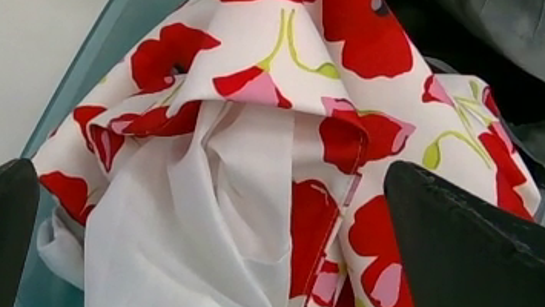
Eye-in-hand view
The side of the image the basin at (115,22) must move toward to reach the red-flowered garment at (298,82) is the right.
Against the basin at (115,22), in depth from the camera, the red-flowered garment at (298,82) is closer.
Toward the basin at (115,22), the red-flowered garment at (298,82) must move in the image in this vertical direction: up.
